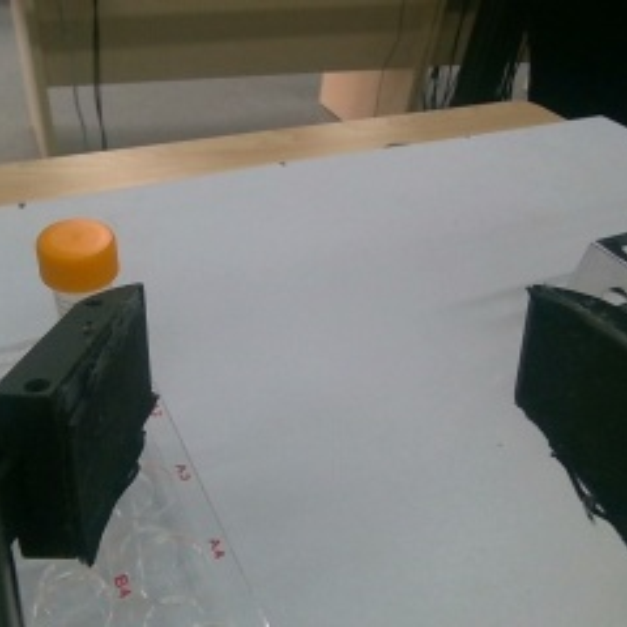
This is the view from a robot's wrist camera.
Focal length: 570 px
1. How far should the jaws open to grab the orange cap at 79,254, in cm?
2.0 cm.
